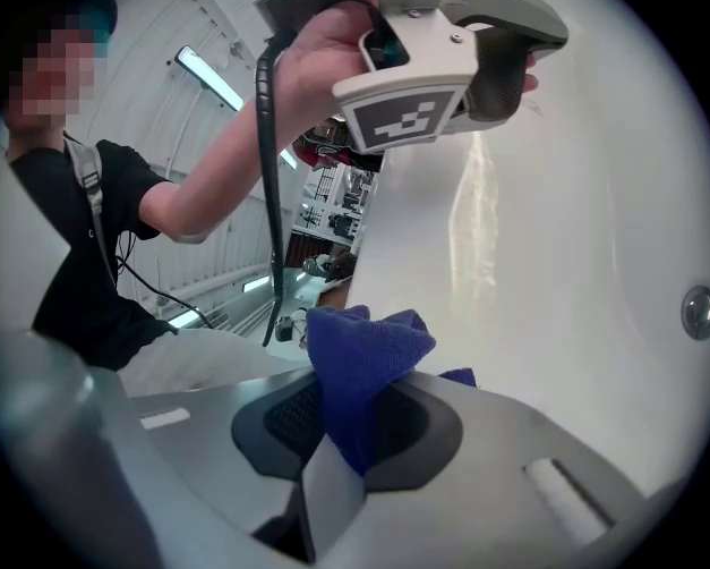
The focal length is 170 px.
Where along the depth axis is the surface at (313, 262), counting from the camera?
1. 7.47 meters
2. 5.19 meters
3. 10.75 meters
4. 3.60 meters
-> 2.
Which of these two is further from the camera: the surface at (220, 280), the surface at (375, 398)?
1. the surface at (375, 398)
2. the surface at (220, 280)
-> 2.
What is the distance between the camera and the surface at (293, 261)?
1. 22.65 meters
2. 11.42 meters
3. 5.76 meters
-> 3.
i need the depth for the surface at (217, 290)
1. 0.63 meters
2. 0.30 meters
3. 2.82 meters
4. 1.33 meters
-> 3.
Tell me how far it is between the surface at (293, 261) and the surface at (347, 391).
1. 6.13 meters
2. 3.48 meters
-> 1.
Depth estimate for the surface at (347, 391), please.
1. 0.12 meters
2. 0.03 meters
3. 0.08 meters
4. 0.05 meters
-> 3.
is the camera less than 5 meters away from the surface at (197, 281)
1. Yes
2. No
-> 1.
